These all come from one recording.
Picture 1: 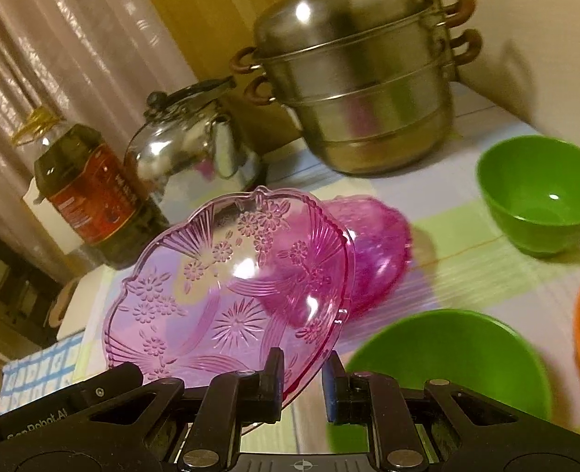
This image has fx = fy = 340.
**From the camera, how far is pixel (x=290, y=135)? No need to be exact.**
71 cm.

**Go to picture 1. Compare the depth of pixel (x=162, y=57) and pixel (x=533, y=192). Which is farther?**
Pixel (x=162, y=57).

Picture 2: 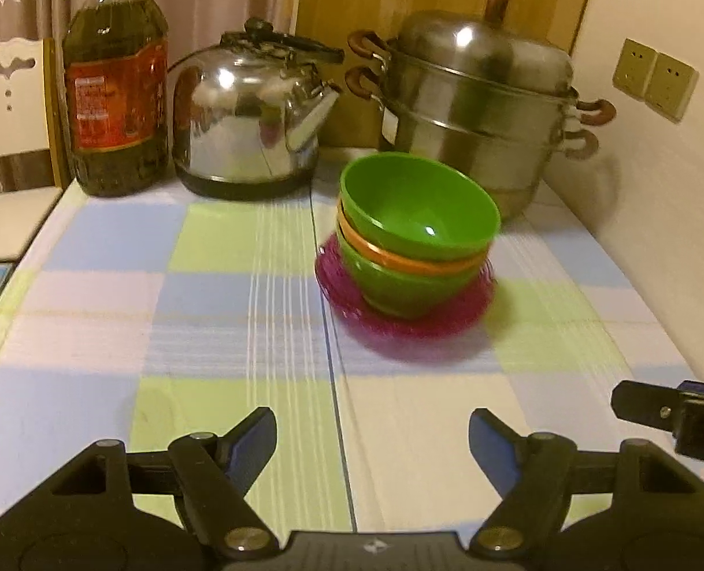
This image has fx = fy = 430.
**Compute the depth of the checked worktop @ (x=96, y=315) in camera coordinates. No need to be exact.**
40 cm.

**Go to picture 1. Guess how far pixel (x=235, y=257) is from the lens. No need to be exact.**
22 cm.

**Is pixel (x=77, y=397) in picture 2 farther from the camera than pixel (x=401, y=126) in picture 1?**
No.

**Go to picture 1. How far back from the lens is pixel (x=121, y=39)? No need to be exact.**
123 cm.

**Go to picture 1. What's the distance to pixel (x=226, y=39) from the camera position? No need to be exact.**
57 cm.

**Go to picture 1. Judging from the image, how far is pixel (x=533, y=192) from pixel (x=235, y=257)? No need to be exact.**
35 cm.

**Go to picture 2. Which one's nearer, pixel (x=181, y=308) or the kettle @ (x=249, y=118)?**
Pixel (x=181, y=308).

